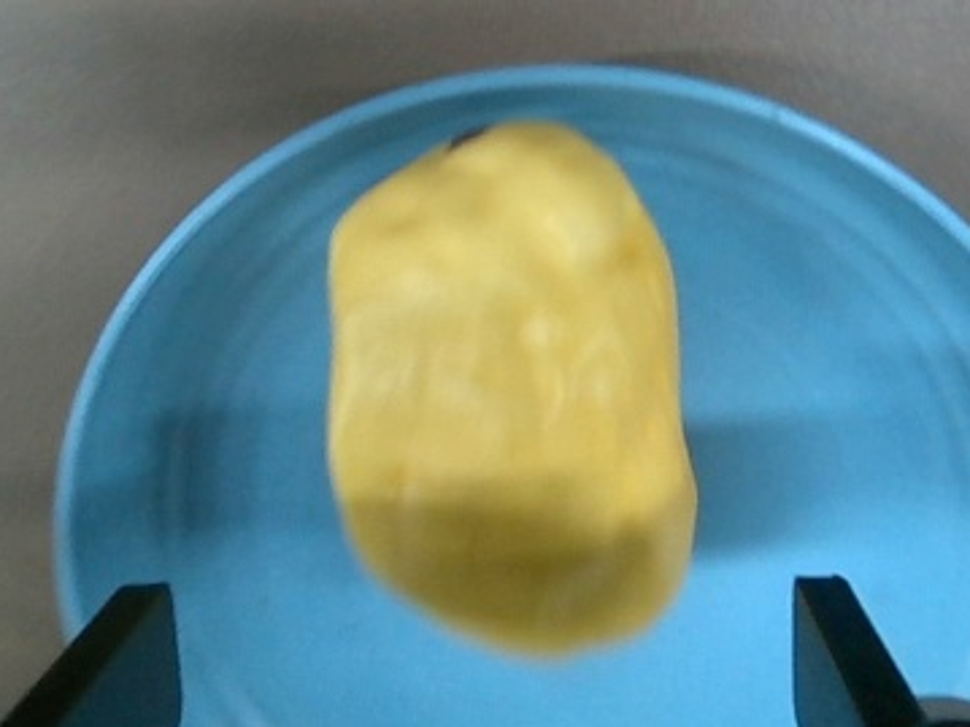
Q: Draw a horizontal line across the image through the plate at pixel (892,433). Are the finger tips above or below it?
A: In the image, the finger tips are below the plate at pixel (892,433).
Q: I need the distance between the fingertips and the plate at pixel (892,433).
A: 8.9 cm, roughly.
